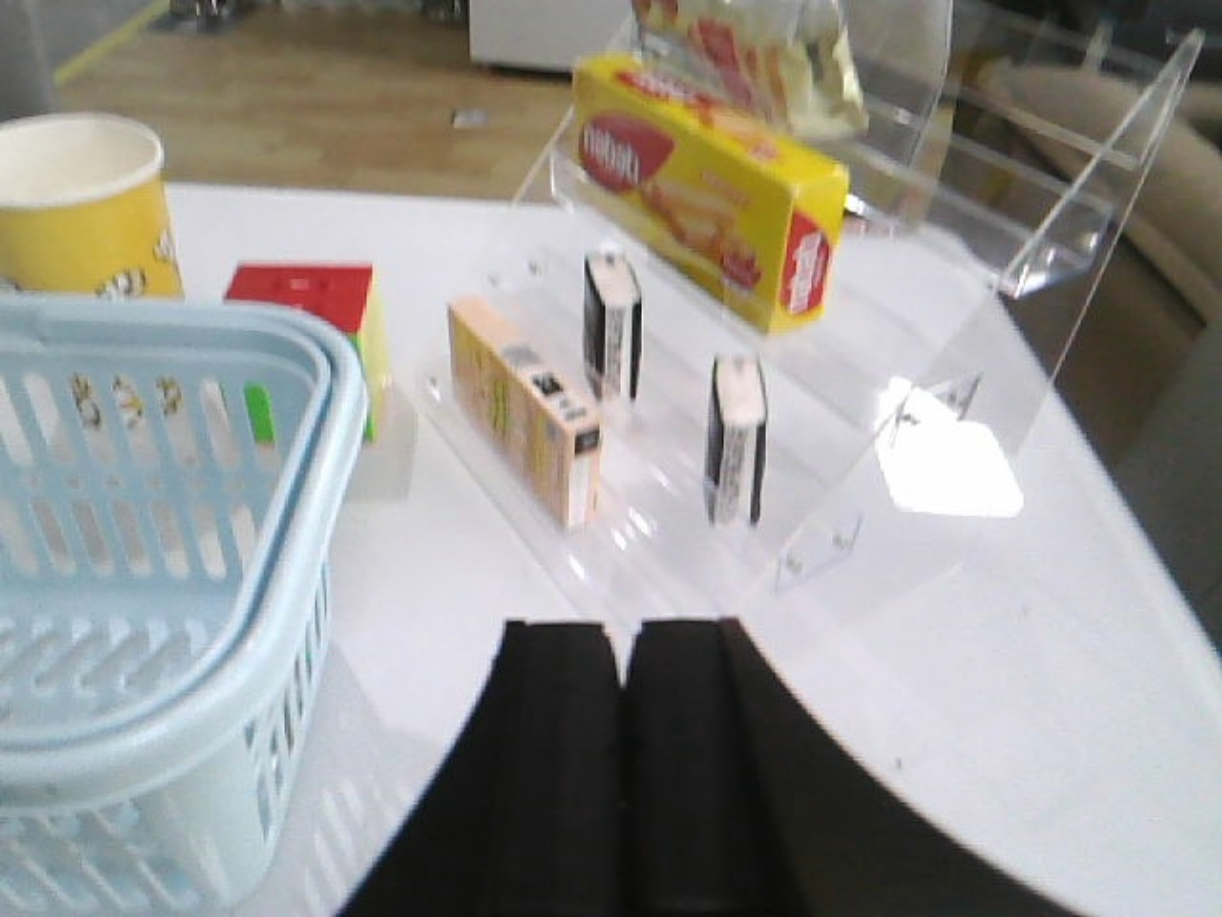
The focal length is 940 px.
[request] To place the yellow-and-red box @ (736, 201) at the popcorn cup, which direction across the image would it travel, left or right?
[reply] Left
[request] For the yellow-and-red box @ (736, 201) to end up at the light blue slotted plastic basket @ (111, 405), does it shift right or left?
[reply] Left
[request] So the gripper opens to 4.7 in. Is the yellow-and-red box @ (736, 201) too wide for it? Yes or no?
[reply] No
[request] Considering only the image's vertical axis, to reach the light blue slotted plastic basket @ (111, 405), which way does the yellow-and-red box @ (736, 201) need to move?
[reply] Down
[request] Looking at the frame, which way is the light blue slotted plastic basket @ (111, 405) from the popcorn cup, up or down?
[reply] Down
